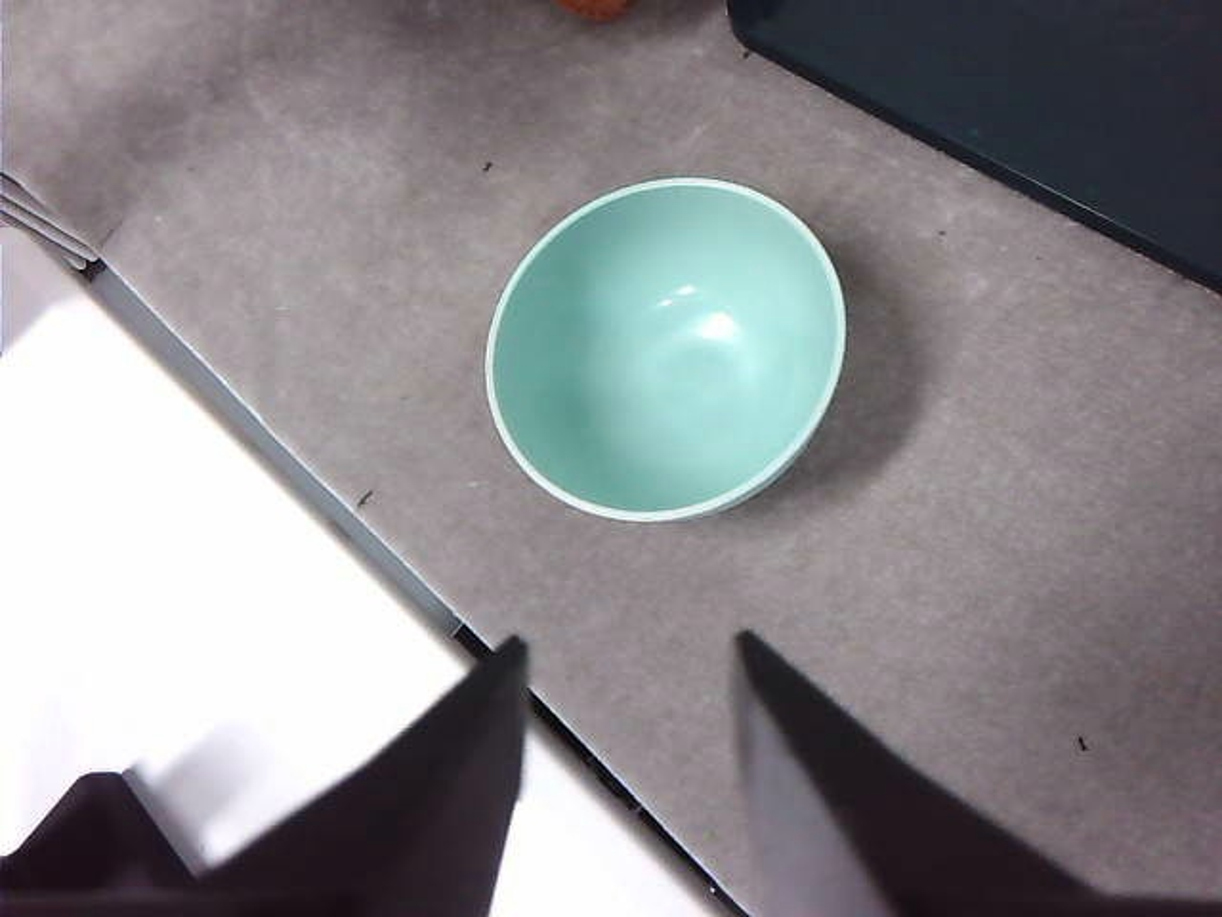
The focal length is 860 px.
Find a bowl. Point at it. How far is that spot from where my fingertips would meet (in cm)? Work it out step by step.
Where the fingertips would meet: pixel (633, 662), depth: about 12.3 cm
Bowl: pixel (667, 344), depth: about 33.6 cm
Forward = object depth - fingertip depth = 33.6 - 12.3 = 21.3 cm
Right of the fingertips: about 1.5 cm
Down from the fingertips: about -7.3 cm
Total distance = sqrt(forward^2 + right^2 + down^2) = sqrt(21.3^2 + 1.5^2 + (-7.3)^2) = 22.6 cm
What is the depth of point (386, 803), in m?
0.079
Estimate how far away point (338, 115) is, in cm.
42.2
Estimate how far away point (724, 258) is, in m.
0.320
